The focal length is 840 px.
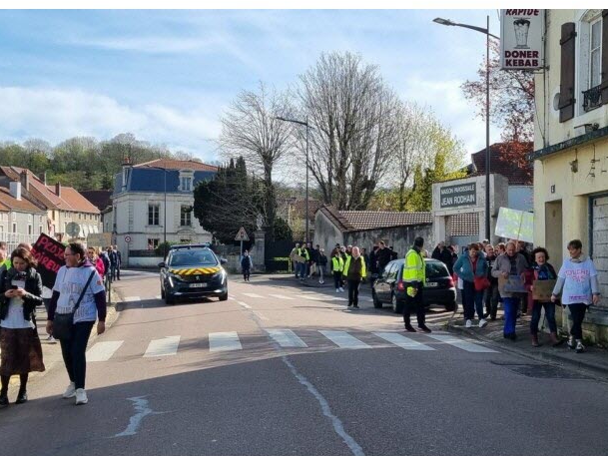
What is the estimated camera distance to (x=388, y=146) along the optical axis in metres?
52.8

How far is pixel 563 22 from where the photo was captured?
15363 millimetres

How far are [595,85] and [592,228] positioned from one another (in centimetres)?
238

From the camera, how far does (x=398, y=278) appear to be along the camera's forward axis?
21.1m

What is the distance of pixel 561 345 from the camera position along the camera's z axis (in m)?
13.6

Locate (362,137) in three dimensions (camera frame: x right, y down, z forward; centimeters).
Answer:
(362, -559, 5209)

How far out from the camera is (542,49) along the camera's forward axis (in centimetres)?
1614

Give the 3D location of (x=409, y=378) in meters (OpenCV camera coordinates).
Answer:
(1.24, 1.76, 9.90)

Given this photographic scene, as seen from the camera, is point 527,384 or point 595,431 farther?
point 527,384

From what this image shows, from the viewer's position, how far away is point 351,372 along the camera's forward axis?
1034 cm

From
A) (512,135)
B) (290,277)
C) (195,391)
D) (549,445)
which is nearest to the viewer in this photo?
(549,445)

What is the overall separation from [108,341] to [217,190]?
46.3 meters

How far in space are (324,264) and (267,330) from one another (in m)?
24.3

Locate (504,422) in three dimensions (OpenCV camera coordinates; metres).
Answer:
(1.75, 1.70, 7.43)

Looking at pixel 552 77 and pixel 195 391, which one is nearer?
pixel 195 391

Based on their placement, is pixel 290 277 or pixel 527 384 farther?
pixel 290 277

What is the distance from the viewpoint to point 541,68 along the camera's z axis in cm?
1616

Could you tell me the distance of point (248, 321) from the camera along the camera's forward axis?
60.3ft

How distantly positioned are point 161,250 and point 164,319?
55112 mm

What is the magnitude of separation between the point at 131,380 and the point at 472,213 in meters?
20.6

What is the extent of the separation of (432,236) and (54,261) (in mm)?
19975

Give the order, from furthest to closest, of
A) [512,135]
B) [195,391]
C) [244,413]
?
[512,135] → [195,391] → [244,413]

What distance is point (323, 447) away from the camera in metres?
6.34
